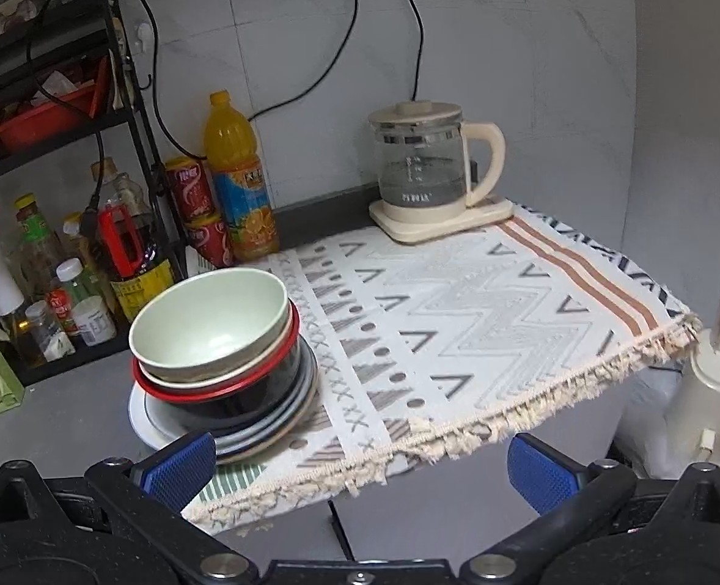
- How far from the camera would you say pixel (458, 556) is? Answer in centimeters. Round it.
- 60 cm
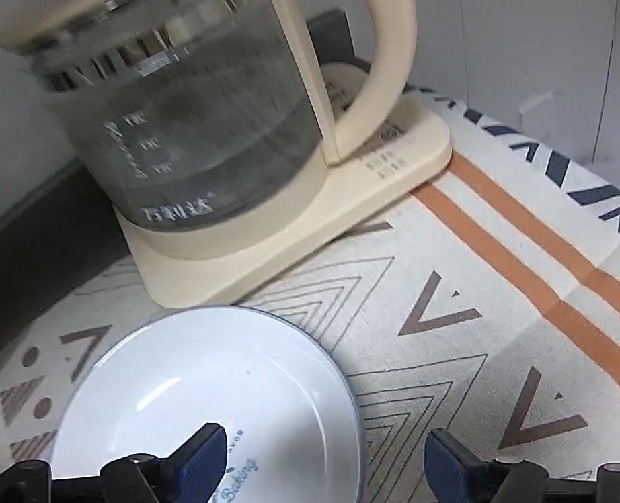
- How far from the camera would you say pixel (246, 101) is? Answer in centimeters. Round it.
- 24 cm
